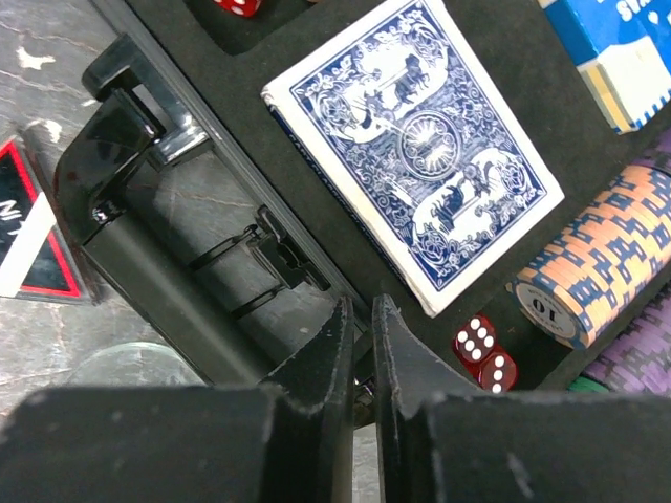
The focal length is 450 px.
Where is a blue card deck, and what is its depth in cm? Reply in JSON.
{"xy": [389, 107], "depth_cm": 14.1}
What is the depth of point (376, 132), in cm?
14.1
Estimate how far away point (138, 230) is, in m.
0.155
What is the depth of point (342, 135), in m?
0.138
